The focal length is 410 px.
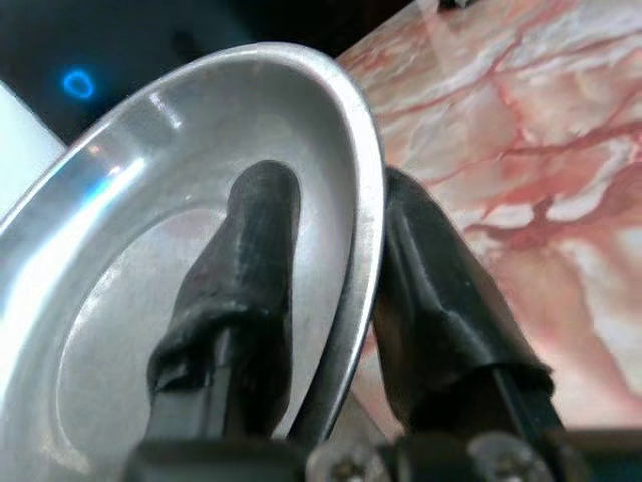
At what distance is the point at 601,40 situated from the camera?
32.1 cm

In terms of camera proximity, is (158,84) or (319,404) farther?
(158,84)

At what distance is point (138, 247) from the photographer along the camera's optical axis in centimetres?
17.8

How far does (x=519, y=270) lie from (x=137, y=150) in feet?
0.667

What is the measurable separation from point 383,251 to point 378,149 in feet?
0.082

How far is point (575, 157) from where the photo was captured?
0.829 ft

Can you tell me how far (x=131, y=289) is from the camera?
0.165 metres

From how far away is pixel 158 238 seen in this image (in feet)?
0.568

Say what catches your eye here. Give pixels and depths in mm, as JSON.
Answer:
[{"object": "plate", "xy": [130, 260], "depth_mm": 176}]

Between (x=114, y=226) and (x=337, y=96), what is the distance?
136 mm

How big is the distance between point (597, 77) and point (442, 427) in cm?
32.1

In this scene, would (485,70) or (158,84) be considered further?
(485,70)

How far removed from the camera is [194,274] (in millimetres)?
69

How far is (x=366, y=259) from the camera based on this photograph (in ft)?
0.225

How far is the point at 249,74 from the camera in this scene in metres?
0.143

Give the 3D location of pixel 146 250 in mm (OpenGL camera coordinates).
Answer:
(-75, -6, -174)

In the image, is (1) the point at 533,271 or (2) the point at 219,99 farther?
(1) the point at 533,271

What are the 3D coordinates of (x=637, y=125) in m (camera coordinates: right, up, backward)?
(0.189, 0.066, -0.242)
